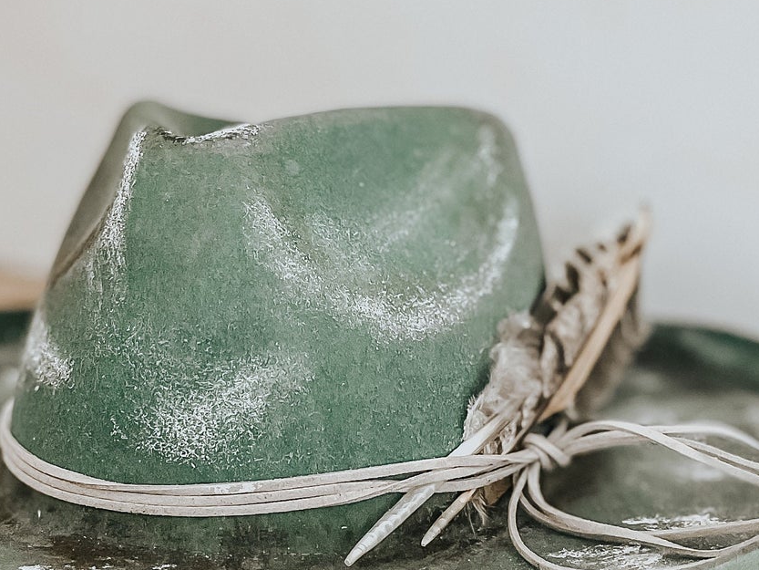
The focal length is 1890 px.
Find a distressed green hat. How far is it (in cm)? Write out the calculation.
Pixel: (272, 308)
Opposite edges: (20, 446), (520, 171)
Apparent span = sqrt((520 - 20)^2 + (446 - 171)^2) = 571 px
Actual span: about 17.2 cm
Depth = focal length * actual span / apparent span = 1890 * 17.2 / 571 = 56.9 cm
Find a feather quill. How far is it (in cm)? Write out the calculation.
Pixel: (547, 363)
Opposite edges: (353, 564), (649, 222)
Apparent span = sqrt((649 - 353)^2 + (564 - 222)^2) = 452 px
Actual span: about 14.6 cm
Depth = focal length * actual span / apparent span = 1890 * 14.6 / 452 = 61.0 cm
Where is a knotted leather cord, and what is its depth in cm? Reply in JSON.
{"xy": [524, 479], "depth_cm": 57.8}
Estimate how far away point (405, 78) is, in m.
0.894
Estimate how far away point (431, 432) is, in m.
0.568
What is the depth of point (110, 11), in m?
1.034
